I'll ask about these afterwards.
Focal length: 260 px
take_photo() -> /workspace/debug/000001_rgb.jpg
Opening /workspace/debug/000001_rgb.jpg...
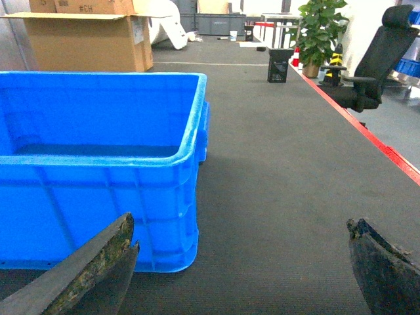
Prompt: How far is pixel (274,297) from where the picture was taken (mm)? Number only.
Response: 312

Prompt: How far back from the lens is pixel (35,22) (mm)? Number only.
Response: 1113

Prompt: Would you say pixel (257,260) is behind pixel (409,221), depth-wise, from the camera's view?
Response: No

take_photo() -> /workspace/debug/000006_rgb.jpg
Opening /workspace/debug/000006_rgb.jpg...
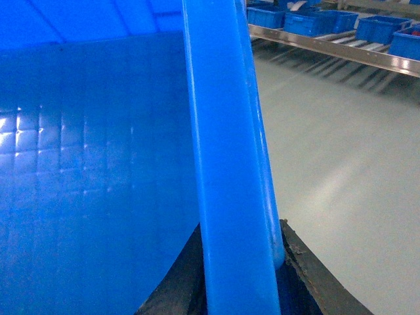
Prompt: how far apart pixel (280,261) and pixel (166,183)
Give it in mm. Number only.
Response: 159

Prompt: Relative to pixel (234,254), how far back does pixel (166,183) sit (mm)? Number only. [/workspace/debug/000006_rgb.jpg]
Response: 162

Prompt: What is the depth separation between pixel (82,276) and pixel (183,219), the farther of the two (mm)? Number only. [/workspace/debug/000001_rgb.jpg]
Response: 229

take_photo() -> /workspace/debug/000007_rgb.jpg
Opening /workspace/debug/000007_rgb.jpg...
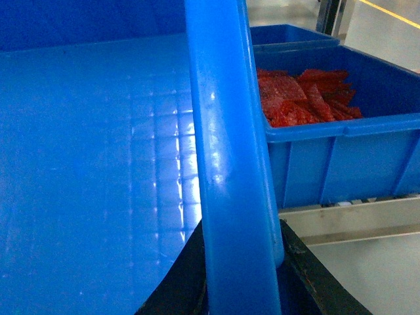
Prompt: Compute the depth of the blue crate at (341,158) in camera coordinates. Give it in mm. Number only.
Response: 417

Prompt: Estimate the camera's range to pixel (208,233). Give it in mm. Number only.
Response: 70

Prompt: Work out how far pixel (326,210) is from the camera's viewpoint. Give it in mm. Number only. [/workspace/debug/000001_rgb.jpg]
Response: 440

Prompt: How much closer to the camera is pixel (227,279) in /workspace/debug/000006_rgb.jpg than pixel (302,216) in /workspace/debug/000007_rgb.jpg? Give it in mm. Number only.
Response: 401

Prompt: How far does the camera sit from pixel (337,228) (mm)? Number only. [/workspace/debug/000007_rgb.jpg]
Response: 492

